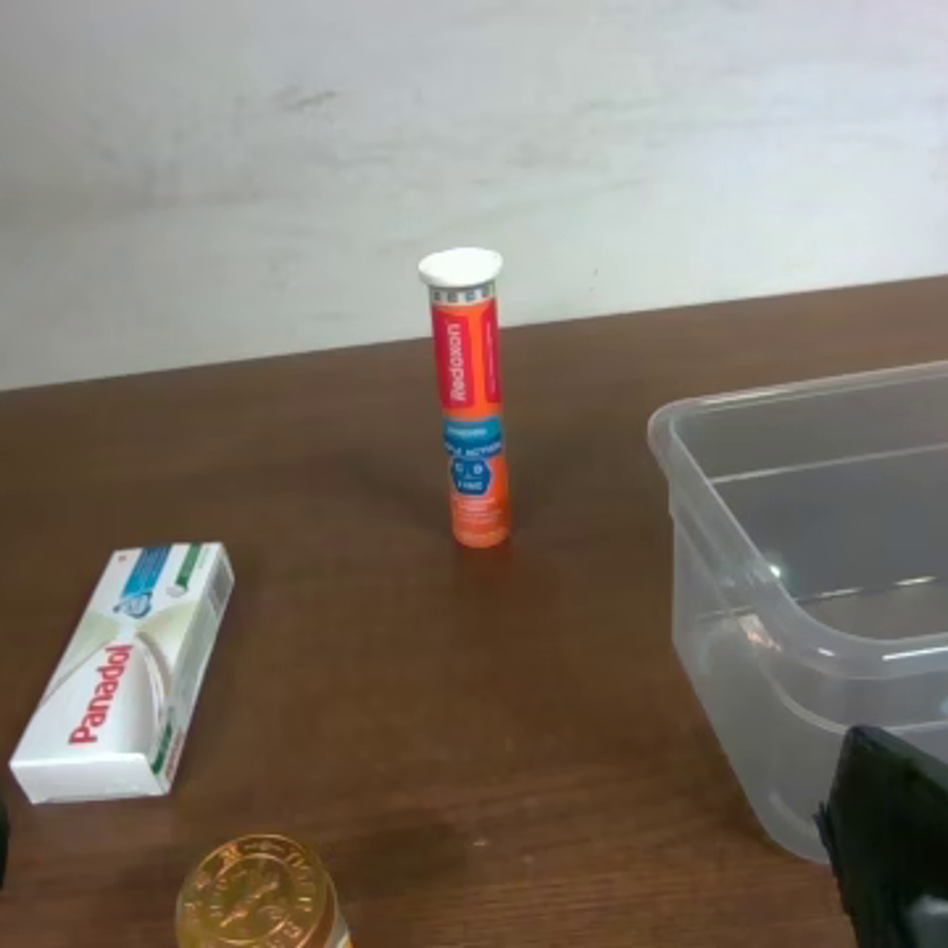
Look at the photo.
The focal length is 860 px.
**Lateral offset, tool tip to the white Panadol box near x=101, y=741 in cm? Tell me briefly.**
About 11.1 cm to the left.

**What's the fingertip-to-target distance if the target is the gold-lidded jar near x=259, y=904 in cm? Tell me briefly.**
I estimate 14.0 cm.

**How far in front of the tool tip does the white Panadol box near x=101, y=741 sit along the tool axis, ignoring sideways offset in cm? Tell me briefly.**
The white Panadol box near x=101, y=741 is 15.3 cm ahead.

**What's the z-distance of the white cap near x=459, y=267 from the camera in cm? Tell me briefly.**
It's 34.1 cm away.

**Is the white cap near x=459, y=267 on the gripper's right or left side? Tell me briefly.**
I'm going with right.

